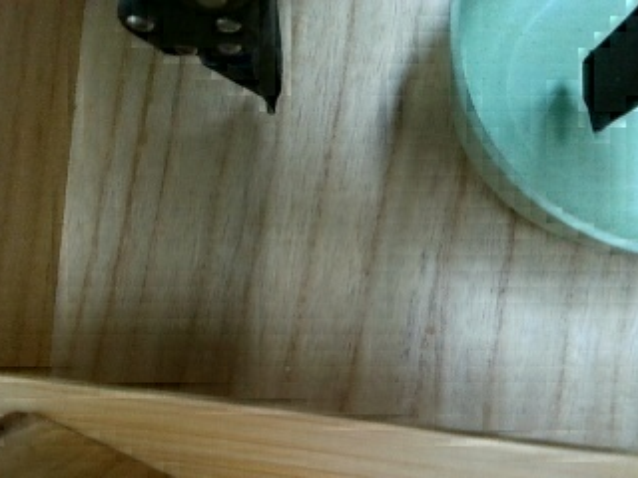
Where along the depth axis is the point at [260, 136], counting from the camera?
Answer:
20.8 cm
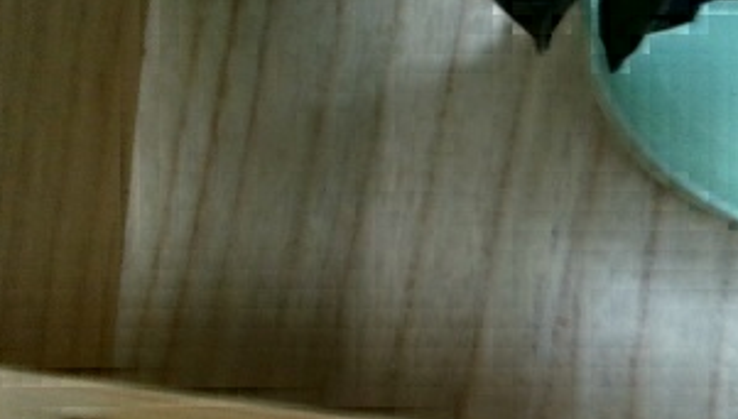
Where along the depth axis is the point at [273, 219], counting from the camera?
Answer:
22.2 cm
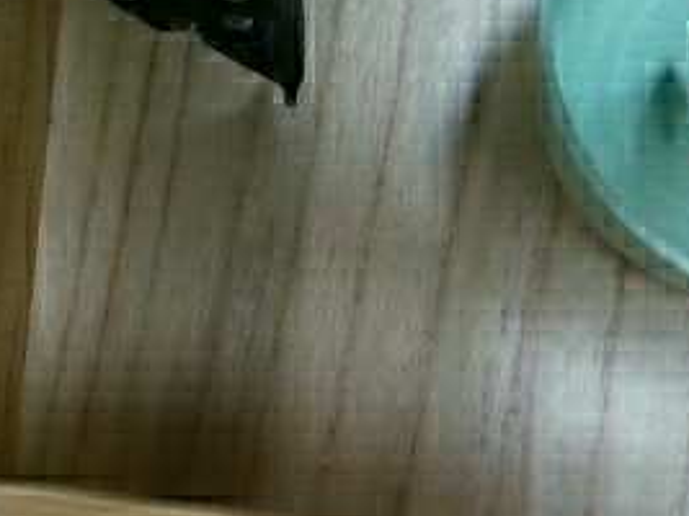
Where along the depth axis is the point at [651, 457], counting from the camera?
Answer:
19.3 cm
